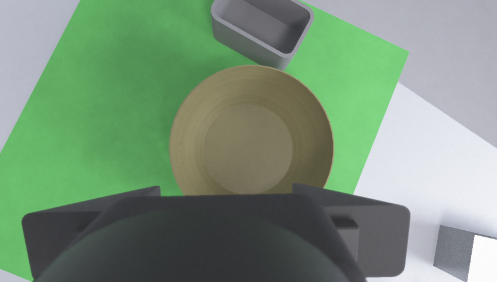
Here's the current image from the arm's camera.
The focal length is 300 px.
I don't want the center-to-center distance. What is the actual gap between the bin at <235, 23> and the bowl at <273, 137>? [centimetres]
1.8 cm
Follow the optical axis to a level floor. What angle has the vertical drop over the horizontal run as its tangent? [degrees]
84 degrees
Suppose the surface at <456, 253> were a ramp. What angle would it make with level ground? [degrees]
90 degrees
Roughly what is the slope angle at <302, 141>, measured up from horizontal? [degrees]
53 degrees
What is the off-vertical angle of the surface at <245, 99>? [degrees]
43 degrees
